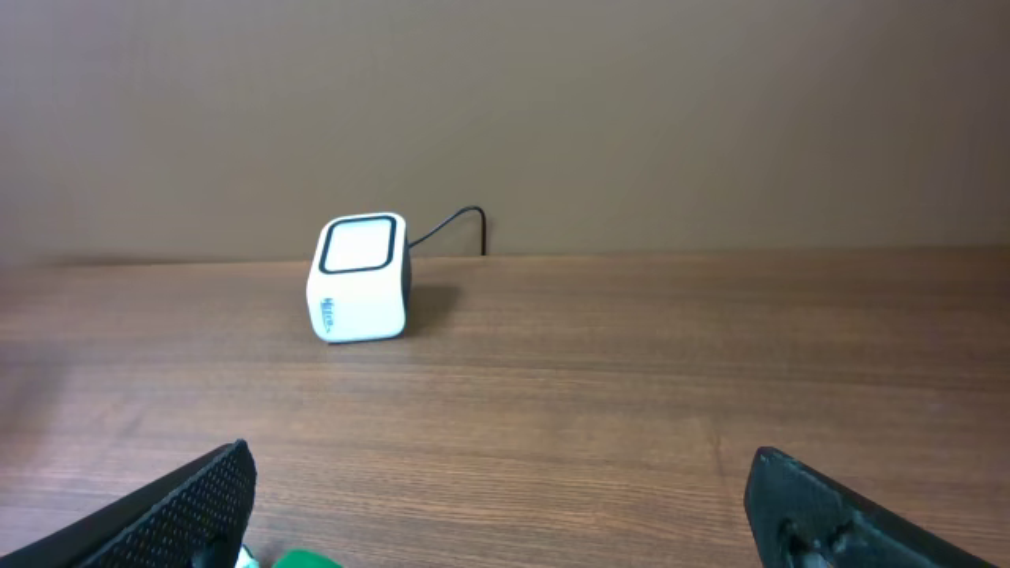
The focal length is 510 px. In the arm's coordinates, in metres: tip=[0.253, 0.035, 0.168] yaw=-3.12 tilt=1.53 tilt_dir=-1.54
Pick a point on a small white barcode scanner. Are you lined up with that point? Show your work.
Small white barcode scanner: at (359, 275)
Spot straight below the gripper: below the picture
Offset right in the picture ≈ -0.144 m
Offset up in the picture ≈ 0.354 m
Picture right, in the arm's axes = (cos(yaw), sin(yaw)) = (cos(-3.12), sin(-3.12)) = (-1.000, -0.022)
Picture up, in the arm's axes = (-sin(yaw), cos(yaw)) = (0.022, -1.000)
Move = offset right × picture right + offset up × picture up = -0.144 × (-1.000, -0.022) + 0.354 × (0.022, -1.000) = (0.152, -0.351) m
Goal = tip + move = (0.253, 0.035) + (0.152, -0.351) = (0.405, -0.316) m
Length of the move = √(0.152² + (-0.351)²) = 0.382 m
Lined up (within 0.02 m)? 0.382 ≥ 0.02, so no
